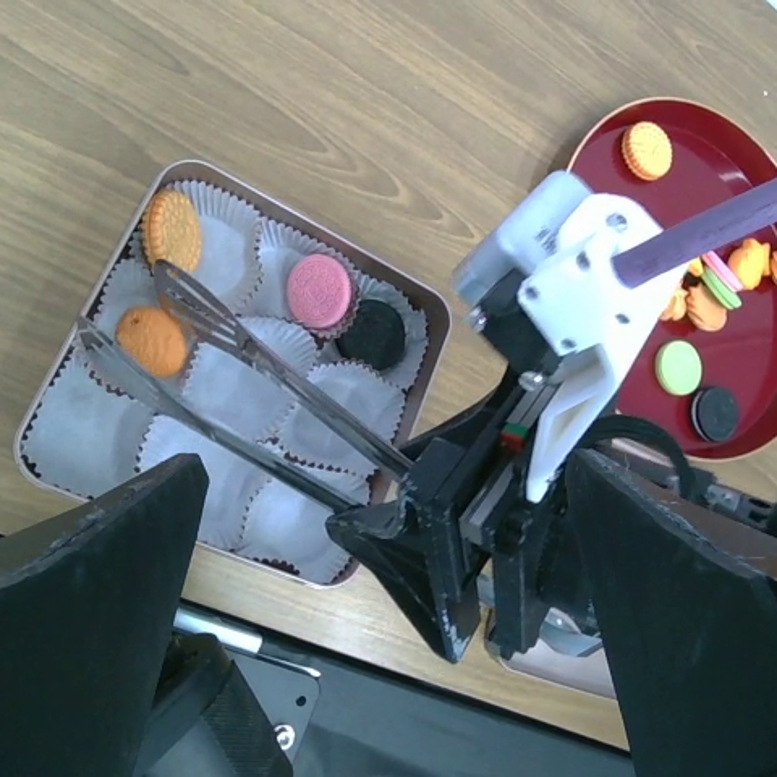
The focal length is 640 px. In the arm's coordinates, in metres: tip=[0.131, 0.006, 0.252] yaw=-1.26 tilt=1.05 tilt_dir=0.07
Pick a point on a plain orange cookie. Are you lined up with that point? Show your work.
Plain orange cookie: pixel (149, 332)
Where the gripper would land, going straight down: (241, 473)
Gap right in the picture ≈ -0.050 m
Gap up in the picture ≈ 0.076 m
Picture right, in the arm's axes = (cos(yaw), sin(yaw)) = (cos(-1.26), sin(-1.26)) = (0.306, -0.952)
Picture up, in the arm's axes = (-sin(yaw), cos(yaw)) = (0.952, 0.306)
Move = gap right · picture right + gap up · picture up = -0.050 · (0.306, -0.952) + 0.076 · (0.952, 0.306) = (0.057, 0.071) m
New position = tip + move = (0.131, 0.006) + (0.057, 0.071) = (0.188, 0.077) m
Distance to move = √(0.057² + 0.071²) = 0.091 m
Lined up (within 0.02 m)? 0.091 ≥ 0.02, so no
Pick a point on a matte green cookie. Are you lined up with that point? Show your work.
Matte green cookie: pixel (679, 363)
Where the gripper would land, going straight down: (241, 473)
Gap right in the picture ≈ 0.339 m
Gap up in the picture ≈ 0.082 m
Picture right, in the arm's axes = (cos(yaw), sin(yaw)) = (cos(-1.26), sin(-1.26)) = (0.306, -0.952)
Picture up, in the arm's axes = (-sin(yaw), cos(yaw)) = (0.952, 0.306)
Move = gap right · picture right + gap up · picture up = 0.339 · (0.306, -0.952) + 0.082 · (0.952, 0.306) = (0.182, -0.298) m
New position = tip + move = (0.131, 0.006) + (0.182, -0.298) = (0.313, -0.292) m
Distance to move = √(0.182² + (-0.298)²) = 0.349 m
Lined up (within 0.02 m)? 0.349 ≥ 0.02, so no
